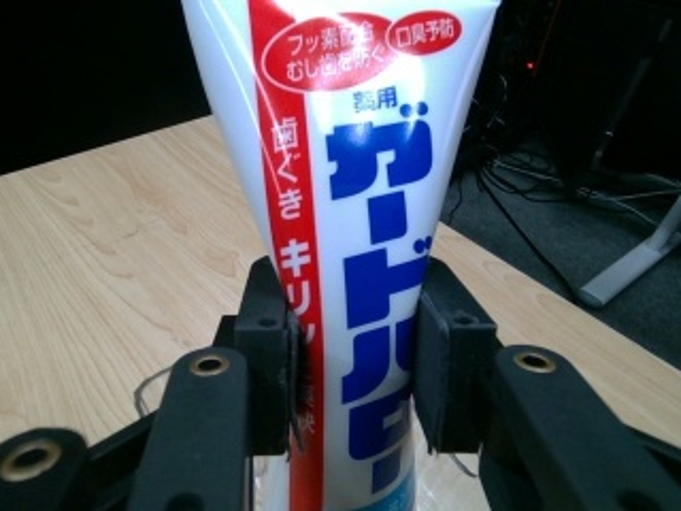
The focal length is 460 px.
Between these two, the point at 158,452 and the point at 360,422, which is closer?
the point at 158,452

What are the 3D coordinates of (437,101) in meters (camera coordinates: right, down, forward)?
(0.016, -0.025, 0.076)

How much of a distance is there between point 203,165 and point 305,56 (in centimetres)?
41.6

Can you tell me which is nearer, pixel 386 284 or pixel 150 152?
pixel 386 284

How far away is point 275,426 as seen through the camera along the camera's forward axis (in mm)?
76

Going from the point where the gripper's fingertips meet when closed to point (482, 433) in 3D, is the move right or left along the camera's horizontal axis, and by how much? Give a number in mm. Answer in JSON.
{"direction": "right", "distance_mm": 22}

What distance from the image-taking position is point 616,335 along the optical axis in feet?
1.107

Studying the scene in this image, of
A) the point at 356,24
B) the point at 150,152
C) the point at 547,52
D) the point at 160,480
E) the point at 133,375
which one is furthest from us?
the point at 547,52

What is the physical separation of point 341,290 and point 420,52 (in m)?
0.040

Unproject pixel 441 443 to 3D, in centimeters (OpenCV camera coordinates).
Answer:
(1.7, 3.2, 7.9)

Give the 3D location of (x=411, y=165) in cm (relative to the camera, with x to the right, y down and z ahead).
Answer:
(1.2, -1.5, 7.7)

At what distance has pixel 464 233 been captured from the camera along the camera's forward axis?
1447 mm

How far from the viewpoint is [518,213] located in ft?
5.059

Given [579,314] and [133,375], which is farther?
[579,314]

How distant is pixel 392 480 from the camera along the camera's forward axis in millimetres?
94

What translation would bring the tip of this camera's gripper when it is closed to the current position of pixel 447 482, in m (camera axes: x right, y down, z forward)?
(0.055, 0.112, 0.132)

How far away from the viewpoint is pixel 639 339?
47.02 inches

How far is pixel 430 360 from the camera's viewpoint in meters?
0.079

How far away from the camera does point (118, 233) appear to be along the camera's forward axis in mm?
372

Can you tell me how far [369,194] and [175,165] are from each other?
16.67 inches

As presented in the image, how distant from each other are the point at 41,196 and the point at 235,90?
1.362 feet

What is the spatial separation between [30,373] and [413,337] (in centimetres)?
28.0

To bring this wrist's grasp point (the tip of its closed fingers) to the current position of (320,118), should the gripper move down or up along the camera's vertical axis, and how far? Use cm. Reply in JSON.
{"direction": "up", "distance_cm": 2.8}

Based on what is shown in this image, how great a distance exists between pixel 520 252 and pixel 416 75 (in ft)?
4.670

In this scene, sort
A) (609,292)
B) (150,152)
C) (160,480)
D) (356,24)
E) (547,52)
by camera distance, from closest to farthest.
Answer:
(160,480) < (356,24) < (150,152) < (609,292) < (547,52)

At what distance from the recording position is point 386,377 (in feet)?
0.282

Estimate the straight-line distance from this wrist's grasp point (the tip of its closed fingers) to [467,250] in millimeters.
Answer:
300
